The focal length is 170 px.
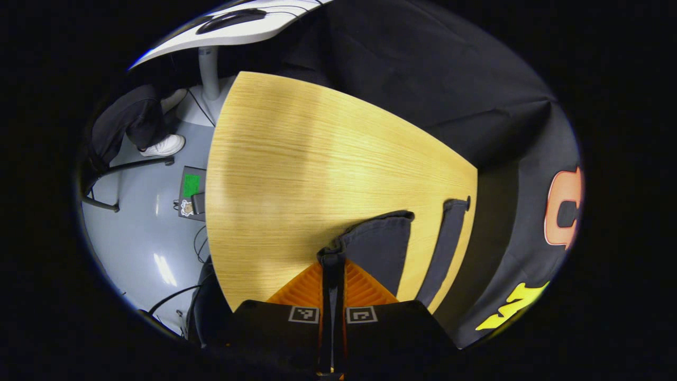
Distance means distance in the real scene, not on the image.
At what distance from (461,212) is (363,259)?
346 mm

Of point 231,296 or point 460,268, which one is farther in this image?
point 460,268

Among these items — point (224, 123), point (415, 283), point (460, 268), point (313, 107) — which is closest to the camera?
point (224, 123)

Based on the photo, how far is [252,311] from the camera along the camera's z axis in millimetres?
56

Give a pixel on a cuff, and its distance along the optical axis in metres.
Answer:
(371, 233), 0.196 metres

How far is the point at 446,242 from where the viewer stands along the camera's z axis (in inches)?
13.23

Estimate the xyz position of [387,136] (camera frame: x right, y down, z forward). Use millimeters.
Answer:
(66, -85, 208)

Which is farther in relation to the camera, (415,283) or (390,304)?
(415,283)

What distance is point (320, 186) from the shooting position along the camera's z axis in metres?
0.164

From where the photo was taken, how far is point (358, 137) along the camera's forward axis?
183mm

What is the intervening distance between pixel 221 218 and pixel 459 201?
0.460 meters

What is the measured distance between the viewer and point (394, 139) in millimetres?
215

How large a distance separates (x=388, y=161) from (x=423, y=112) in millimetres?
544

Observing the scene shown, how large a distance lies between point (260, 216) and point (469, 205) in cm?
57.8

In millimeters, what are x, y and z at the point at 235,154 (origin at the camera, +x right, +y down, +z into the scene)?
(-86, -36, 120)

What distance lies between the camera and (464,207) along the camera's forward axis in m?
0.372

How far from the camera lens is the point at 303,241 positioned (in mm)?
158

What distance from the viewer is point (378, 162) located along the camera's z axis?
201 millimetres
